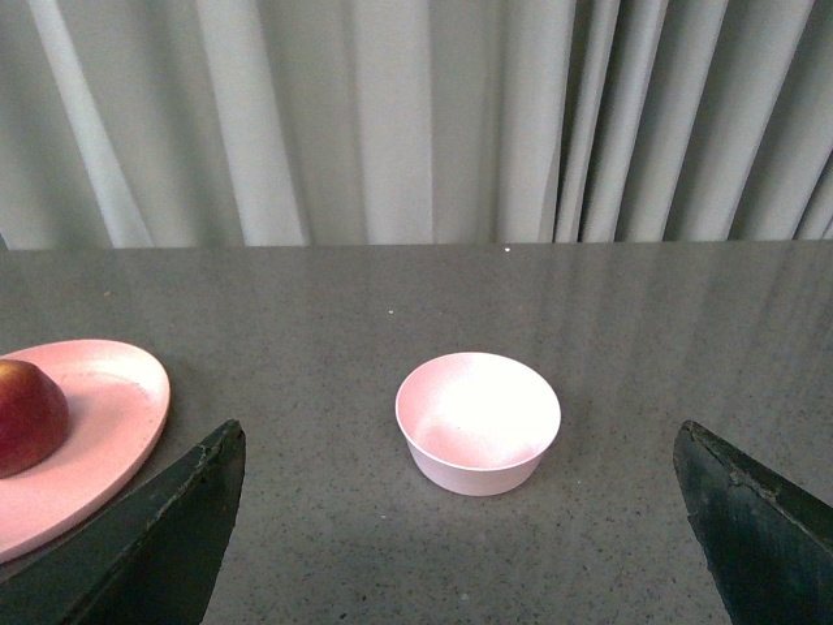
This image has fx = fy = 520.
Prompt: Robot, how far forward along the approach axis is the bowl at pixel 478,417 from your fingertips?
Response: 265 mm

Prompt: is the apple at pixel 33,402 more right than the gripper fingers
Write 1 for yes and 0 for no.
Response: 0

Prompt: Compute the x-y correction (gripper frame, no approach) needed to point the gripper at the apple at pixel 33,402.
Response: 298 mm to the left, 179 mm down

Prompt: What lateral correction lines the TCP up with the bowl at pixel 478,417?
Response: 43 mm to the right

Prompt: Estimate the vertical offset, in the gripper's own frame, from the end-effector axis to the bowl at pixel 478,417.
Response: 224 mm down

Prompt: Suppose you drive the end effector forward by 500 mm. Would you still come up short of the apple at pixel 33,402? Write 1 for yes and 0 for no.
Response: 0

